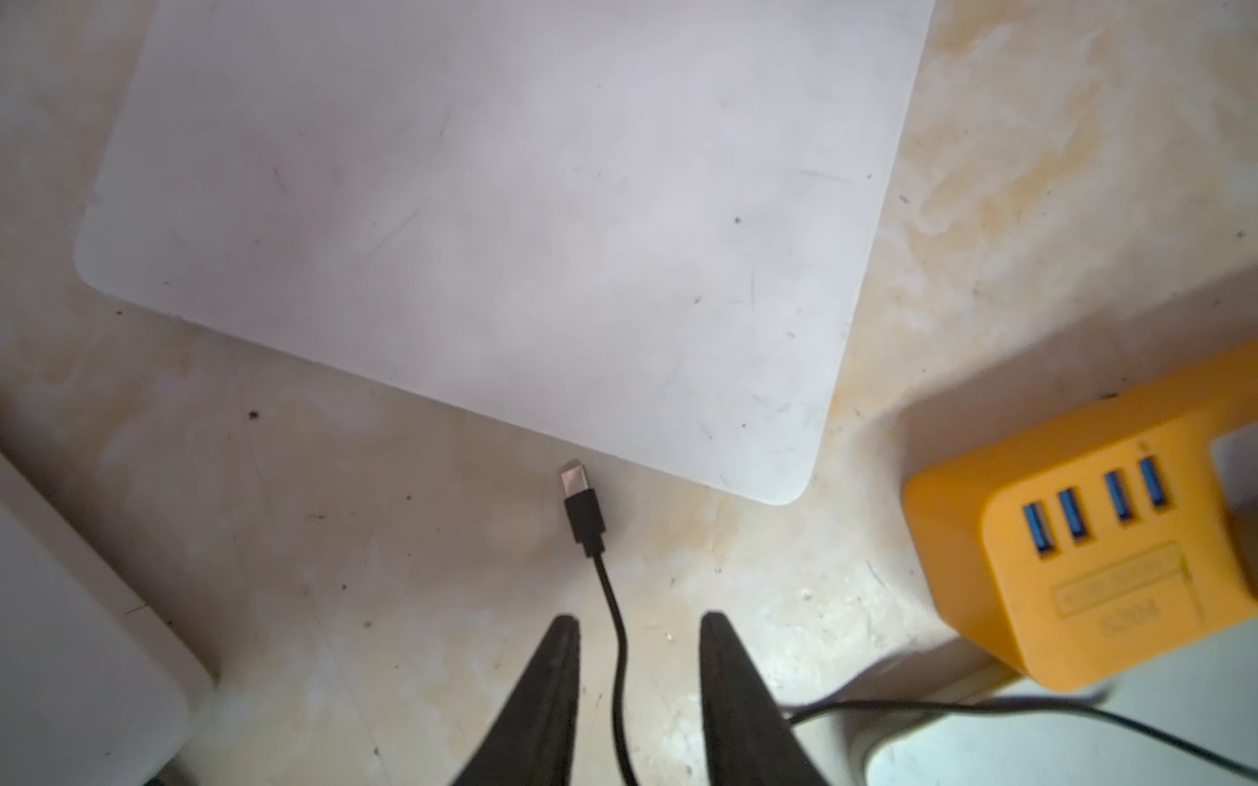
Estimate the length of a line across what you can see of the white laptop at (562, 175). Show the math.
Actual size ≈ 21.1 cm
Opposite edges: (137, 63), (868, 257)
Size in pixels = sqrt((868 - 137)^2 + (257 - 63)^2) = 756 px
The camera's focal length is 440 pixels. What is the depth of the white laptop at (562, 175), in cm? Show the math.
Distance = focal length * actual size / size in pixels = 440 * 21.1 / 756 = 12.3 cm
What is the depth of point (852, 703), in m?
0.13
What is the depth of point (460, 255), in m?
0.12
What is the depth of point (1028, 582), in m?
0.11
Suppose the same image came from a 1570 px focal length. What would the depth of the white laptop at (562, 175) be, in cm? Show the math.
Distance = focal length * actual size / size in pixels = 1570 * 21.1 / 756 = 43.8 cm
